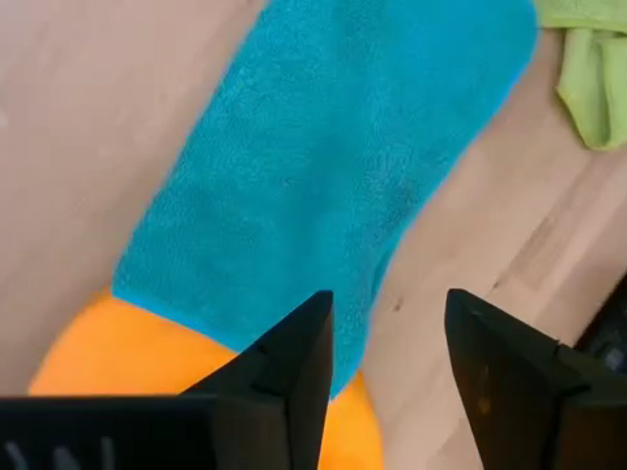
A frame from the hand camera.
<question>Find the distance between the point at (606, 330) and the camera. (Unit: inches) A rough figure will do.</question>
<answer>12 inches</answer>
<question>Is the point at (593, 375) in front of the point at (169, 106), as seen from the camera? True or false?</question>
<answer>True</answer>
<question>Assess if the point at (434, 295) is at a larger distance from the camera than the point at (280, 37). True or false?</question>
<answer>True</answer>
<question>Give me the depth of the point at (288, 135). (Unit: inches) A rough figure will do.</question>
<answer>10 inches</answer>
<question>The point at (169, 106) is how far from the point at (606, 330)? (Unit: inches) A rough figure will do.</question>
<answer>14 inches</answer>
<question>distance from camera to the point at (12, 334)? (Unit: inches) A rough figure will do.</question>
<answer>9 inches</answer>
